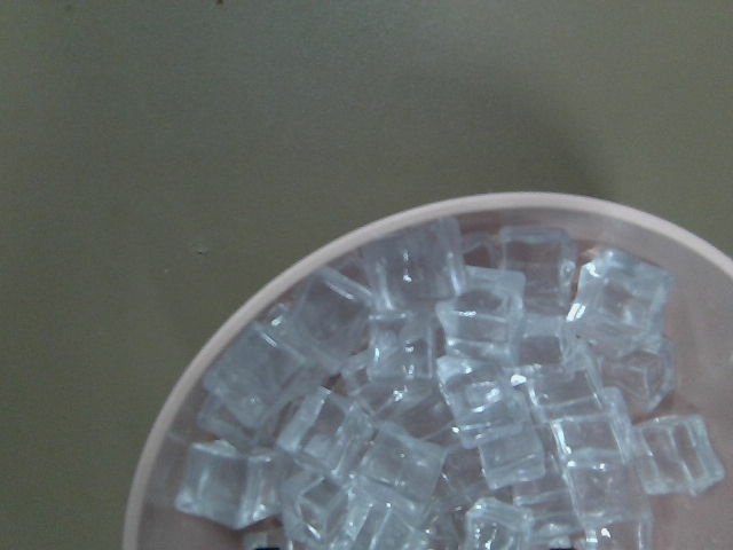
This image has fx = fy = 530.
Give the depth of pixel (637,259) relative to the camera. Report lengths in inches. Digits only.
6.0
What's the distance from my viewpoint to pixel (201,72)? Report lengths in inches. Digits only.
8.0
Is the distance from the camera to pixel (345,490) greater than the distance to pixel (522,224)? Return a boolean.
true
